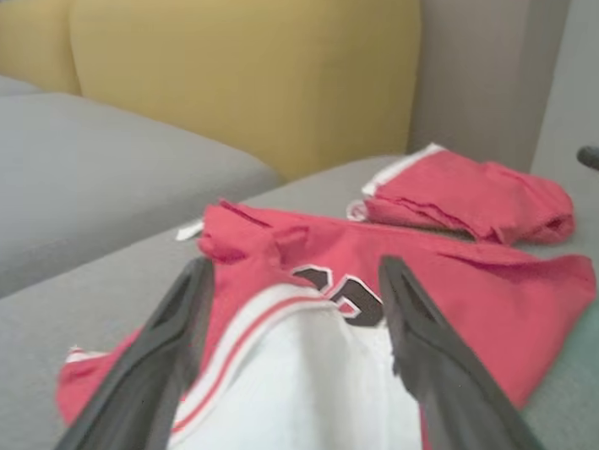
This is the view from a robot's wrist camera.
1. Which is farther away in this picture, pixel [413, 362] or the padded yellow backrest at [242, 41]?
Between the padded yellow backrest at [242, 41] and pixel [413, 362], the one that lies farther from the camera is the padded yellow backrest at [242, 41].
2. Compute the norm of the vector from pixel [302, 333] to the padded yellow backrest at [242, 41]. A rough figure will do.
In the real scene, pixel [302, 333] and the padded yellow backrest at [242, 41] are separated by 28 in, point to point.
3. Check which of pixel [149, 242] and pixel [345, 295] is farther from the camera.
Comparing how far pixel [149, 242] and pixel [345, 295] are from the camera, the farther is pixel [149, 242].
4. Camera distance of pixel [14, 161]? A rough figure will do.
Seen from the camera, pixel [14, 161] lies at a depth of 25 in.
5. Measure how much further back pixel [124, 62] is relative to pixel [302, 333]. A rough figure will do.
With pixel [302, 333] set to zero depth, pixel [124, 62] sits at 37 in.
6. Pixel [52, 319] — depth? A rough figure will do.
The image puts pixel [52, 319] at a depth of 11 in.
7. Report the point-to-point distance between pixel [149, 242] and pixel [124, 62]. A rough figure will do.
The distance from pixel [149, 242] to pixel [124, 62] is 37 in.
